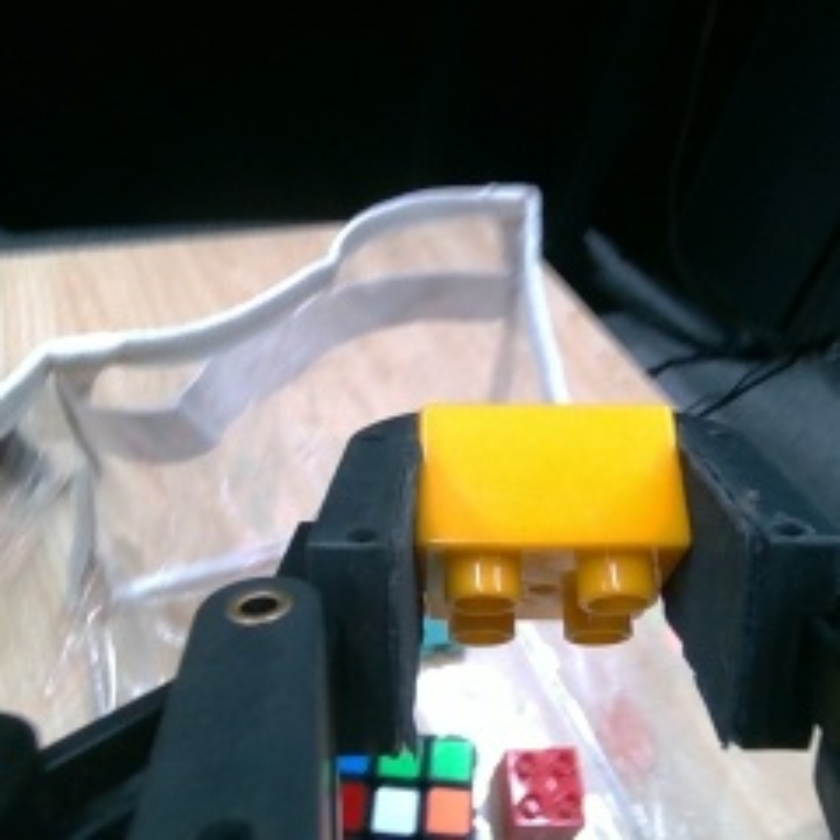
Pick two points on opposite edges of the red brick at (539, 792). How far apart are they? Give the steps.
Real span ≈ 3.6 cm
Opposite edges: (495, 792), (582, 792)
Span in pixels = 582 - 495 = 87 px
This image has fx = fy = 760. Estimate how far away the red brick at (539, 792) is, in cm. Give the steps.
Depth = focal length · real span / span in pixels = 760 · 3.6 / 87 = 31.4 cm
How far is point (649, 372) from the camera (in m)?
1.621
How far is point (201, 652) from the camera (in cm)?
6.1
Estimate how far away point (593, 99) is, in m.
1.502
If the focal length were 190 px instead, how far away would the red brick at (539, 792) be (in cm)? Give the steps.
Depth = focal length · real span / span in pixels = 190 · 3.6 / 87 = 7.9 cm
